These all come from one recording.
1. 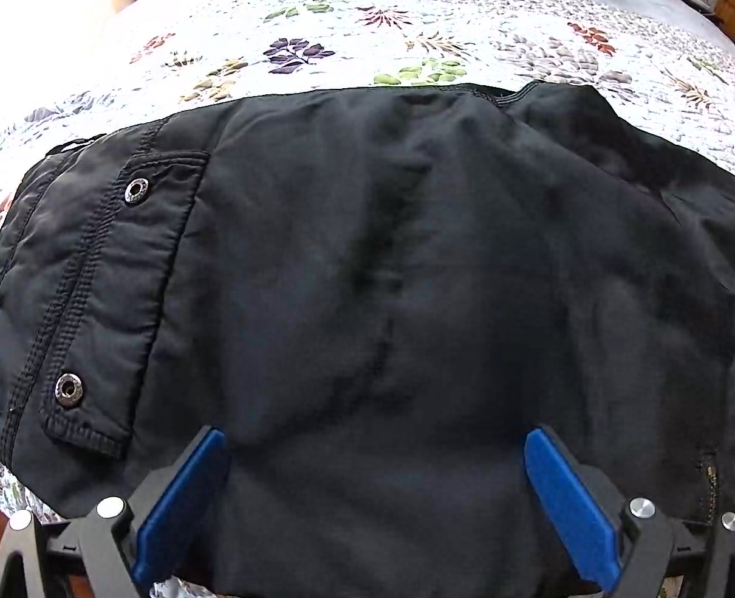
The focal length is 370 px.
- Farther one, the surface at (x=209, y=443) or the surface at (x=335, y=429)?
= surface at (x=335, y=429)
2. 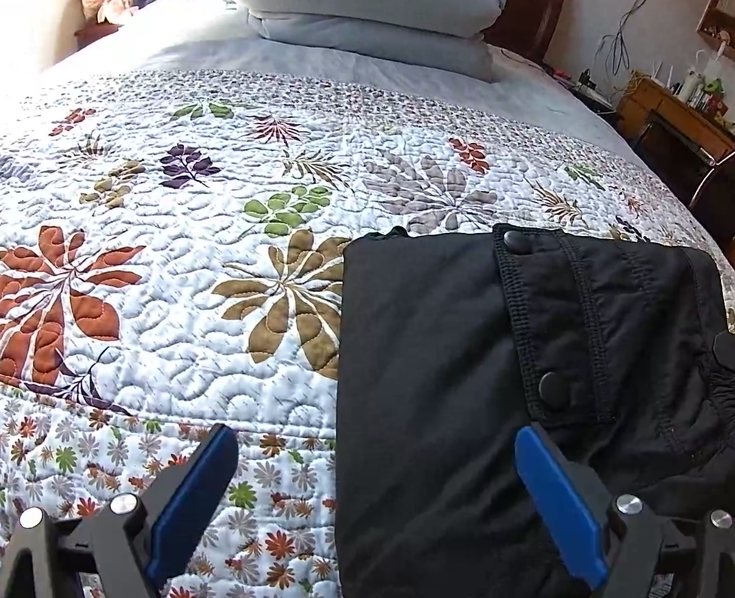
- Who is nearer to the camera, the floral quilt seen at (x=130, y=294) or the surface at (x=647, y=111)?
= floral quilt seen at (x=130, y=294)
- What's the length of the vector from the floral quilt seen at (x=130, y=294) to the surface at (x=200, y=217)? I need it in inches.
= 3.7
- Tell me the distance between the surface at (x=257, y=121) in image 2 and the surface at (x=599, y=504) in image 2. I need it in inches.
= 19.9
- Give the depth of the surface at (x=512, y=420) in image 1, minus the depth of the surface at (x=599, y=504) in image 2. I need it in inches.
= 2.2
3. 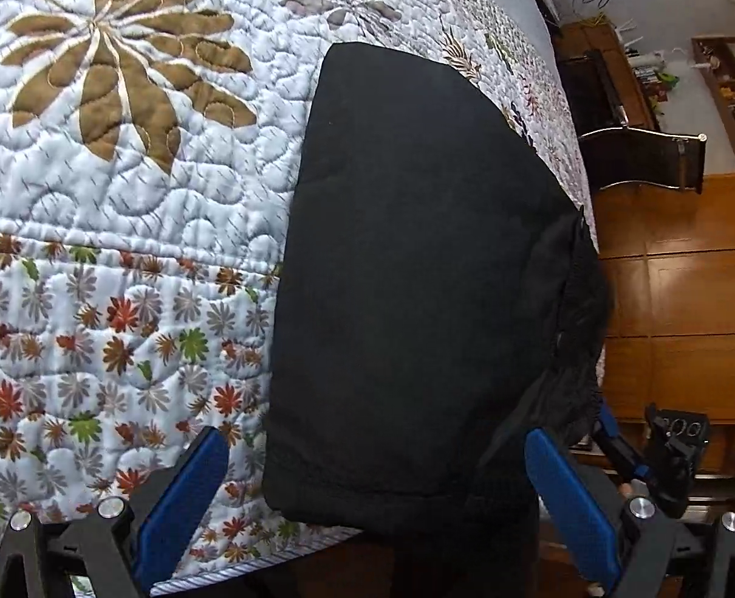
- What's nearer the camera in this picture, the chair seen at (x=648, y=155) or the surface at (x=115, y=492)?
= surface at (x=115, y=492)
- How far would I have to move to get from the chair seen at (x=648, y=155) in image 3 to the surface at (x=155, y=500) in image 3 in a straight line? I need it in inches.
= 70.6
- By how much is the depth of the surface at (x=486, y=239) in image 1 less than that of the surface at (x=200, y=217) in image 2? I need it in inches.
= 5.5
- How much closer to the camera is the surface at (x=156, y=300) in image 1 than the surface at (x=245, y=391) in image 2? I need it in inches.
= 2.5
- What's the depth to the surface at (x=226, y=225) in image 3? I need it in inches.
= 6.2
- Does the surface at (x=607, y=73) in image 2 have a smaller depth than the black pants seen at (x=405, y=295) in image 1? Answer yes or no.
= No
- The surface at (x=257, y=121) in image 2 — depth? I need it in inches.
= 17.2
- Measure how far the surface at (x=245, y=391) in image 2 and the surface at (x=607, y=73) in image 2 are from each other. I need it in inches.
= 99.2
